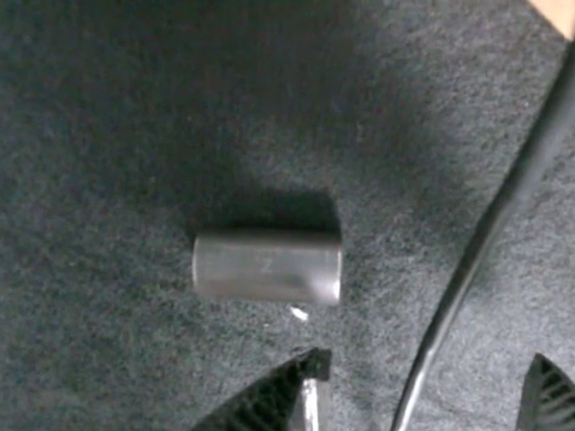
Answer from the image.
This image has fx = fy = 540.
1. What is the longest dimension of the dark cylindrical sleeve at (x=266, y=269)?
4.2 cm or so.
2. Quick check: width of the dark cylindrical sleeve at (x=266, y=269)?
Close to 2.0 cm.
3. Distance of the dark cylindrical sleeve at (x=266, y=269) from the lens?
It's 15.4 cm away.
